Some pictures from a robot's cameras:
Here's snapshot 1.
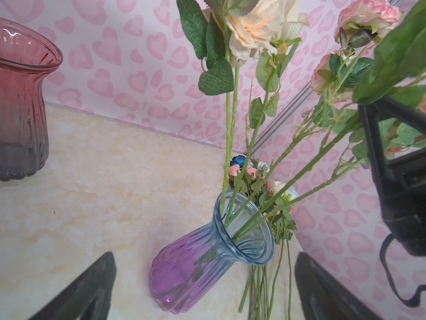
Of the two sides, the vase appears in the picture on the left.
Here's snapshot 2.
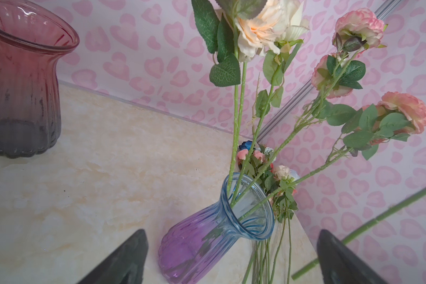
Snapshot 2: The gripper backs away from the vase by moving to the right.
